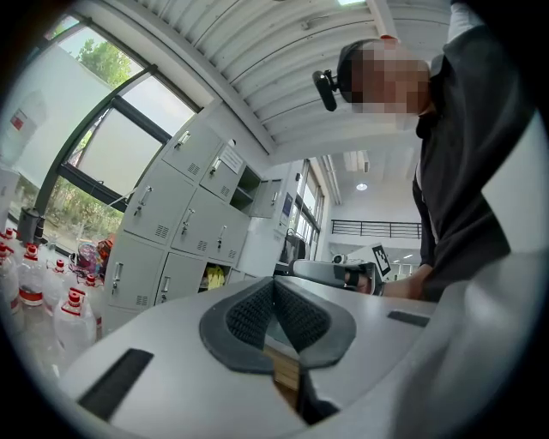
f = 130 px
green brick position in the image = no green brick in view
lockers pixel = x=171, y=224
